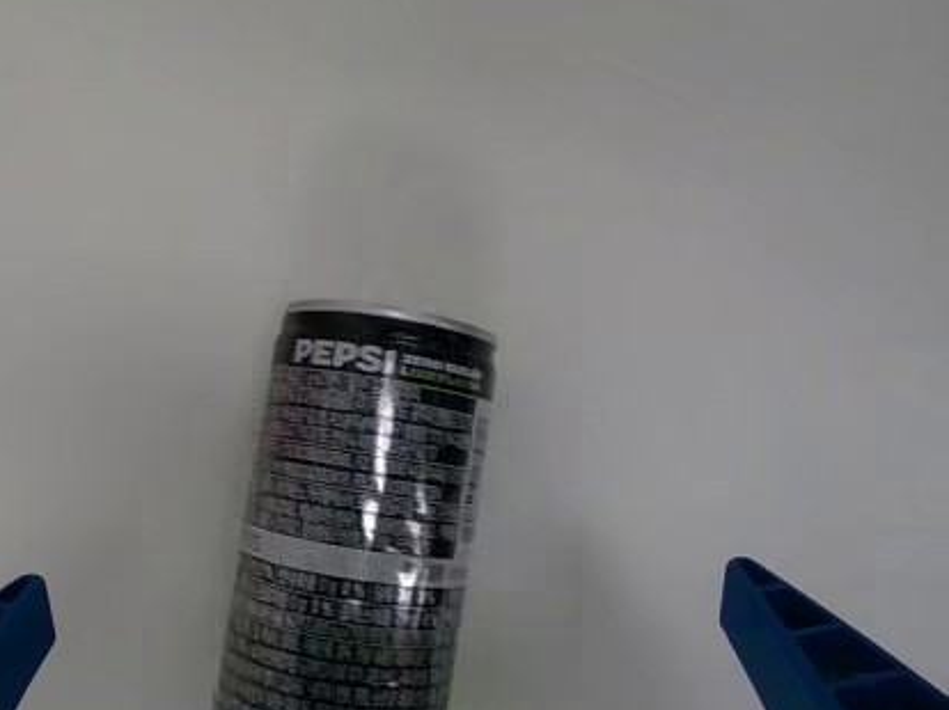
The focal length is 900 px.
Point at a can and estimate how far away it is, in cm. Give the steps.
Position in the image: (351, 580)
Endpoints: (241, 542), (466, 578)
Size in pixels = √((466 − 241)² + (578 − 542)²) = 228 px
Actual size ≈ 5.0 cm
Distance = focal length × actual size ÷ size in pixels = 900 × 5.0 ÷ 228 = 19.7 cm
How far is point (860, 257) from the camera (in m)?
0.225
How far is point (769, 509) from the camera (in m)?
0.220
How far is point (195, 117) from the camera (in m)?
0.256
